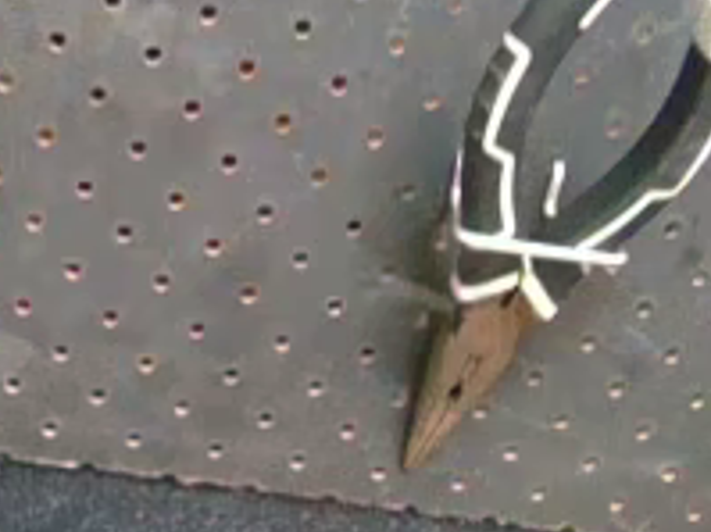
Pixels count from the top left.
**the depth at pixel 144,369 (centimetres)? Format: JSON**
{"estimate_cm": 34.2}

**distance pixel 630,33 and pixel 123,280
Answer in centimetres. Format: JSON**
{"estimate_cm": 15.3}

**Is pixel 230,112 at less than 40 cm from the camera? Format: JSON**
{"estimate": true}

